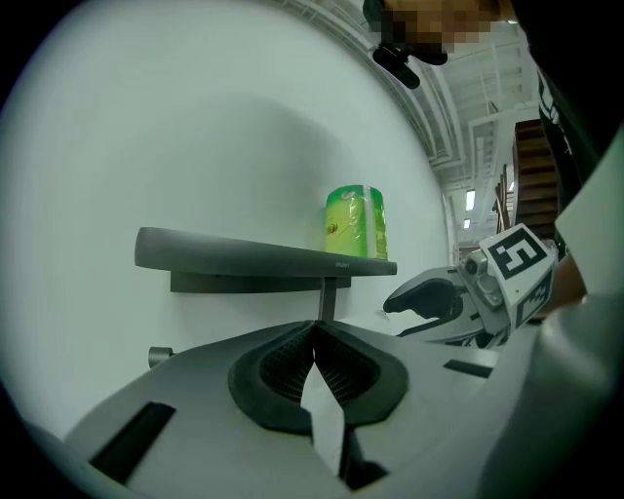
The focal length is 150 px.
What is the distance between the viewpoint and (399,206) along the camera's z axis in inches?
18.71

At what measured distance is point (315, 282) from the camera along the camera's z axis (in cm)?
22.8

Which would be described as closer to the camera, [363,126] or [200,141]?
[200,141]

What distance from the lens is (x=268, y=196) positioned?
18.8cm

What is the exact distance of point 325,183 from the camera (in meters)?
0.253

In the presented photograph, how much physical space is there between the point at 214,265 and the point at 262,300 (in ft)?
0.403

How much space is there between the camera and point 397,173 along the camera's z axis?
508 millimetres

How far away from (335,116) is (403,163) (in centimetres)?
49.4

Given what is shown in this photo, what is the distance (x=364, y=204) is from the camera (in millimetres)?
185

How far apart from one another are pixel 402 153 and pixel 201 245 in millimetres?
906

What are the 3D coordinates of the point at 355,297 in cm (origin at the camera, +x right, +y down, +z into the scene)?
(8.9, 10.1, 29.1)

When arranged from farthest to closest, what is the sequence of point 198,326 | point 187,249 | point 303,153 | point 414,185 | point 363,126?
point 414,185 > point 363,126 > point 303,153 > point 198,326 > point 187,249

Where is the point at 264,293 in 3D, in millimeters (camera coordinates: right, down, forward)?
(-61, 57, 179)

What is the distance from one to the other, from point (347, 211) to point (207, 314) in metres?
0.213

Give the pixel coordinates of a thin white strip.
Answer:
(322, 409)

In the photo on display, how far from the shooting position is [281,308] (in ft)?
0.628

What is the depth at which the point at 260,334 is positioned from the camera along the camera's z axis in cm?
7.9

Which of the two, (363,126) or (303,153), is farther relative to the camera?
(363,126)
